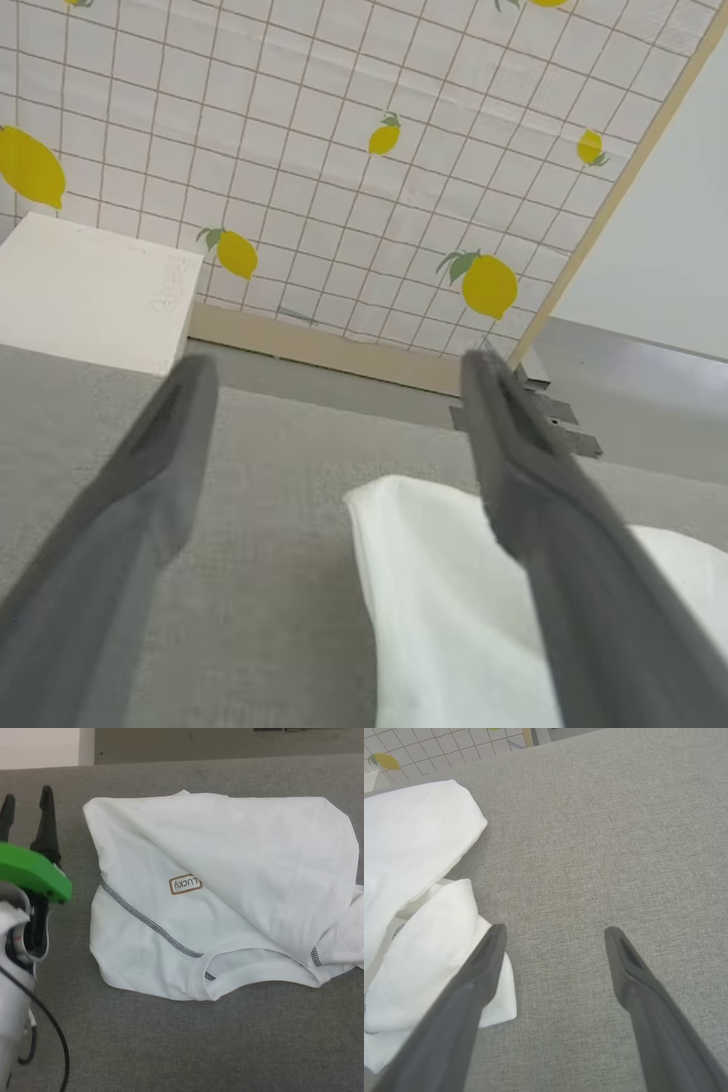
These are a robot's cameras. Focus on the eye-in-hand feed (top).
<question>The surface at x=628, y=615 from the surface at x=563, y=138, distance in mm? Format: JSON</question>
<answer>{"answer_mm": 717}</answer>
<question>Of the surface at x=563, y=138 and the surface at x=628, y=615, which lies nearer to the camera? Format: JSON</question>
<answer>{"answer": "surface at x=628, y=615"}</answer>
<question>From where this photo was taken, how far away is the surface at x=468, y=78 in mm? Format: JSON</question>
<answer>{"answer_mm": 653}</answer>
